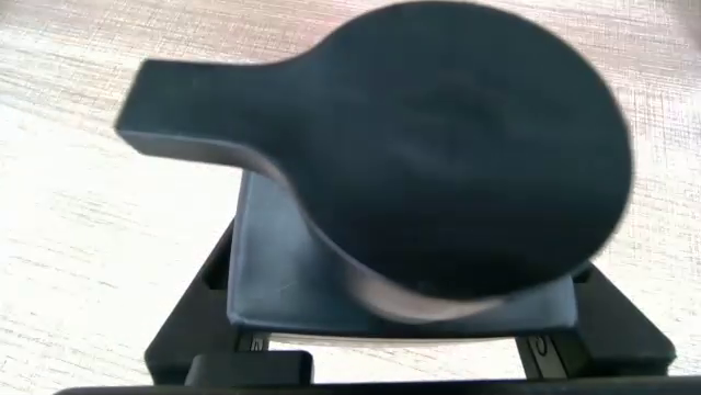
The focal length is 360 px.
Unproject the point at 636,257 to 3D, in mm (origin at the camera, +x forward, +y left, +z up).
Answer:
(168, -141, -31)

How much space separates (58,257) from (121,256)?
0.029m

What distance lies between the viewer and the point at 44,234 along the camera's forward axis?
0.166m

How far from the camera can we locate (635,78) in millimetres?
199

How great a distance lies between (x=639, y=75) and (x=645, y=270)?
0.371 feet

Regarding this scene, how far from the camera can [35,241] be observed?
0.165 meters

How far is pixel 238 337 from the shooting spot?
71 mm

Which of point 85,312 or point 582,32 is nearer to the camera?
point 85,312

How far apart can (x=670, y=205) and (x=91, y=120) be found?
30.8 cm

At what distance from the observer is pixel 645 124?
189 mm

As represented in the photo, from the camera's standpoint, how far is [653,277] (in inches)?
6.52

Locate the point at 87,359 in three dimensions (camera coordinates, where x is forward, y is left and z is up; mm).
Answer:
(147, 109, -70)

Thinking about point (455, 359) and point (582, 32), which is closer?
point (455, 359)

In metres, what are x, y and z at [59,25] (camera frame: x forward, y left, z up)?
(0.214, 0.175, 0.103)

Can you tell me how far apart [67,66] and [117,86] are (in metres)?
0.036

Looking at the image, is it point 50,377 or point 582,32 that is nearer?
point 50,377

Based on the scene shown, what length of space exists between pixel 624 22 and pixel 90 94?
319 mm

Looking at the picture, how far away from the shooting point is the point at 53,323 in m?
0.152

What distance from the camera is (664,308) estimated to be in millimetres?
160

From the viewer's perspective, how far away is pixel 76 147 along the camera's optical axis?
7.21 inches

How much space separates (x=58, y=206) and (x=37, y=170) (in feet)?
0.083
